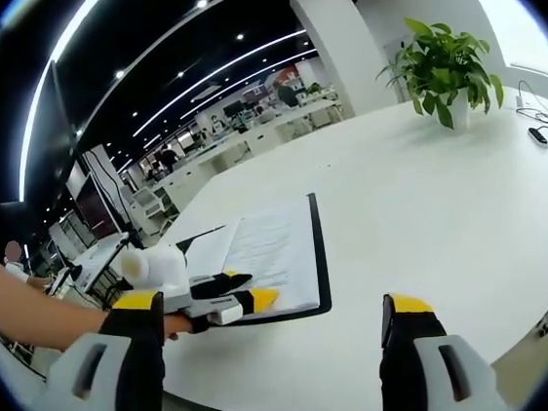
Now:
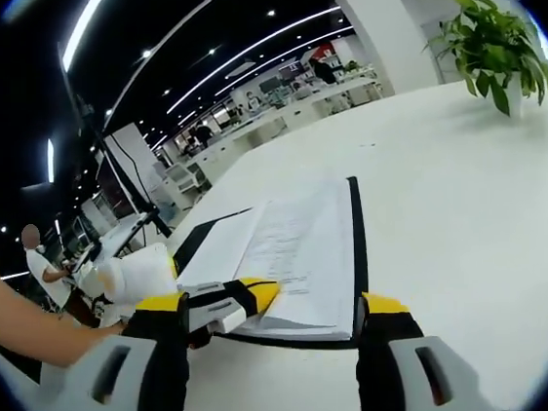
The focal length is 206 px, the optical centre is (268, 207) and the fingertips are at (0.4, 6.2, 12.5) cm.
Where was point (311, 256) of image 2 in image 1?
[282, 256]
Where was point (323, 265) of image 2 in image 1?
[292, 262]
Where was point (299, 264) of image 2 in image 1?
[273, 263]
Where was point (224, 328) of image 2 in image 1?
[222, 320]
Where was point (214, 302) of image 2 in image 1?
[215, 297]
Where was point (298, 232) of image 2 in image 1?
[270, 240]
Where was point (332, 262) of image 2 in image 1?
[298, 259]
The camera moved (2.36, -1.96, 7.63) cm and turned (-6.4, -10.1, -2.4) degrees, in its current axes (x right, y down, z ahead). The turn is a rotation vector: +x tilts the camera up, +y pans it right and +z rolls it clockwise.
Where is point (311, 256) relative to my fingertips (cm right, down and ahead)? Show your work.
In image 1: (282, 256)
Lens distortion: small
Without the rotation = (282, 256) rotated by (6.4, 10.1, 2.4) degrees = (317, 234)
Disparity in y = 234 − 256 = -22 px
Pixels from centre = 234 − 207 = 27 px
Depth = (focal length × move down − pixels from centre × move ahead) ÷ disparity = (206 × (-1.96) − 27 × 7.63) ÷ (-22) = (-403.76 − 206.01) ÷ (-22) = -609.77 ÷ (-22) = 27.7 cm
Right of the camera ≈ 6.0 cm
Down from the camera ≈ 6.8 cm
Offset = (right, down, depth) − fingertips = (6.0, 6.8, 27.7) − (0.4, 6.2, 12.5) = (5.6, 0.6, 15.2) cm
Is that point where the fingertips would close? no
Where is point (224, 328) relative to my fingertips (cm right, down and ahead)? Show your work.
In image 1: (222, 320)
Lens distortion: too large to triangulate
Depth by eye ≈ 17.2 cm
Right of the camera ≈ -4.3 cm
Down from the camera ≈ 11.7 cm
Offset = (right, down, depth) − fingertips = (-4.3, 11.7, 17.2) − (0.4, 6.2, 12.5) = (-4.7, 5.5, 4.7) cm
Is that point where the fingertips would close? no
